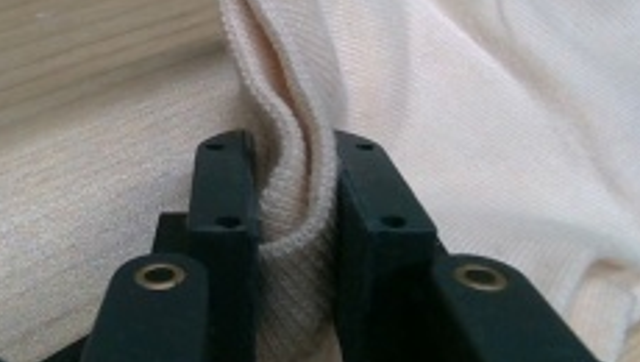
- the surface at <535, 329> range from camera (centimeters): 6.6
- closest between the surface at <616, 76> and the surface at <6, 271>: surface at <6, 271>
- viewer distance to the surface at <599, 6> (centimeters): 15.3
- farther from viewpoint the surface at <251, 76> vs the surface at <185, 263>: surface at <251, 76>
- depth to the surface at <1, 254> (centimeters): 10.1
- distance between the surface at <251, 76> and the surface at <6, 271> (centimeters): 5.5
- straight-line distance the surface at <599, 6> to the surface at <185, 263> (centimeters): 12.6
